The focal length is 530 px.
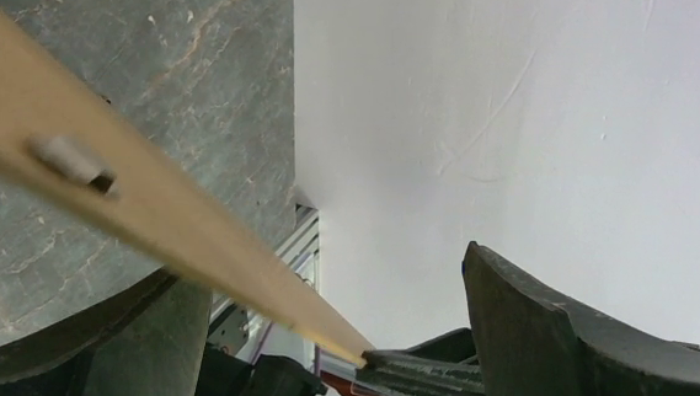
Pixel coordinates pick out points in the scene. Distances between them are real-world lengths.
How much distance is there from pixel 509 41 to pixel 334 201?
341mm

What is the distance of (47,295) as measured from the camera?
39.8 centimetres

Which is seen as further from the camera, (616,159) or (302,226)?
(302,226)

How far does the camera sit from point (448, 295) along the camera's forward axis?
80.0 centimetres

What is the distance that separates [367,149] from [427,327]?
1.010 ft

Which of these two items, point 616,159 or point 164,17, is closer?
point 164,17

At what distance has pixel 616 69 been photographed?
56.5 centimetres

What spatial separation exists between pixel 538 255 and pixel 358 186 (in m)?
0.261

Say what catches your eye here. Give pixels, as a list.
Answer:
- panel (62, 124)

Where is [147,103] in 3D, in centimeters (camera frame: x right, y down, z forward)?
(-17.1, -7.9, 44.5)

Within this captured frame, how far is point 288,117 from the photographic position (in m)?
0.672

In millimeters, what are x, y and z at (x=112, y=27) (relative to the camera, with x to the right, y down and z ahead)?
(-178, -128, 393)

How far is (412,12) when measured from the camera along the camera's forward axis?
621 millimetres

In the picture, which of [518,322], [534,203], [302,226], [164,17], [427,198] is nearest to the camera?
[518,322]

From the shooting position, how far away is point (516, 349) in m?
0.104

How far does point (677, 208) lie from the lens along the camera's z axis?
603 millimetres

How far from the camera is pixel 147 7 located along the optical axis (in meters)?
0.420

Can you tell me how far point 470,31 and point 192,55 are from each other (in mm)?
313
